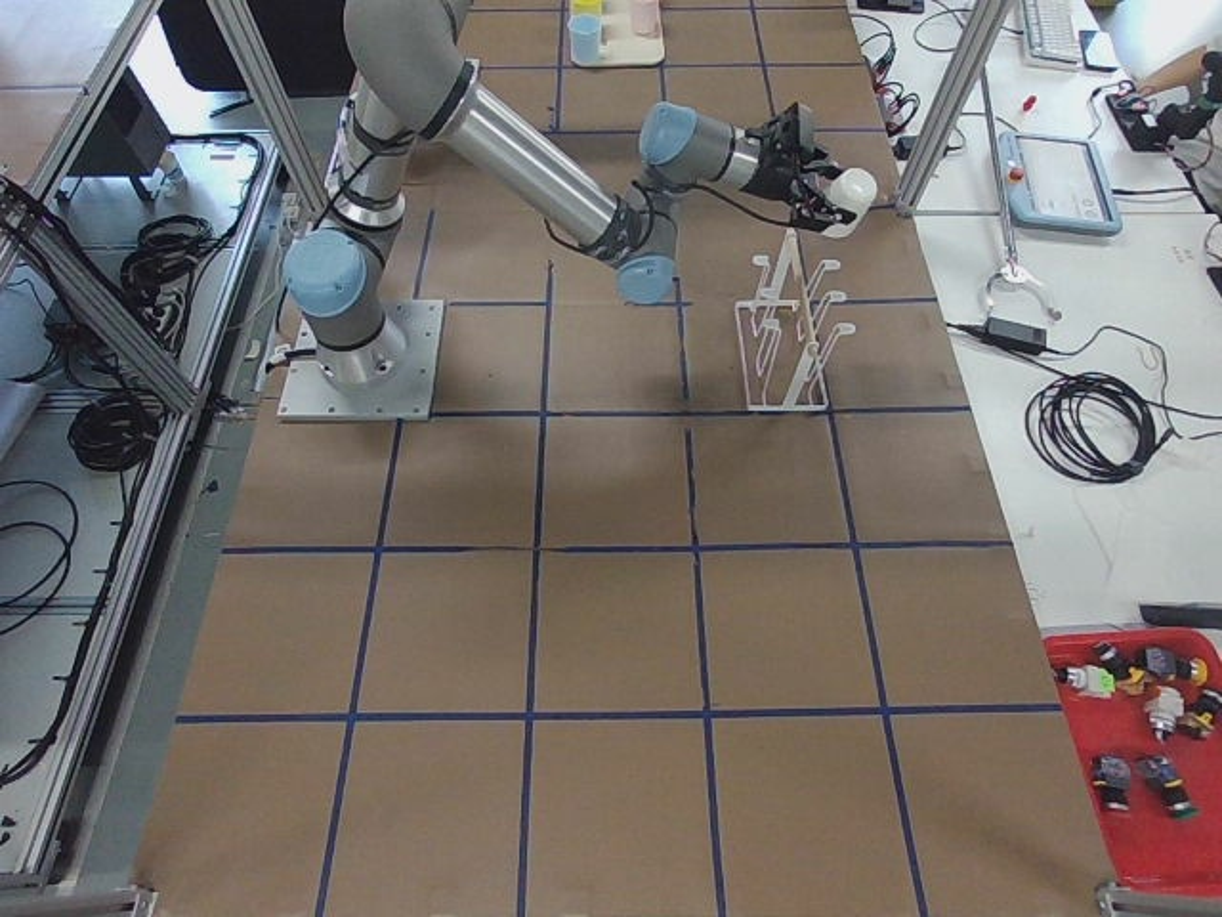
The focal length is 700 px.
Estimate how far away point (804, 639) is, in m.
0.993
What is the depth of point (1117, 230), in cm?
145.9
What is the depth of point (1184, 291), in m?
1.395
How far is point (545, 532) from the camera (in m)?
1.076
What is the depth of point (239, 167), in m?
2.464
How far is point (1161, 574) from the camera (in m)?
1.103
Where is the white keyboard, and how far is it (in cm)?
(1056, 39), 176.2 cm
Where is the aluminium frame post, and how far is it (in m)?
(980, 37), 1.097 m
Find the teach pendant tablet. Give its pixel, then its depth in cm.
(1051, 184), 152.0 cm
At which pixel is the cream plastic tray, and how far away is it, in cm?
(625, 44), 169.0 cm
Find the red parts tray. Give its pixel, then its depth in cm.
(1144, 703), 100.0 cm
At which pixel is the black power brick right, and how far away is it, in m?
(1018, 335), 1.322 m
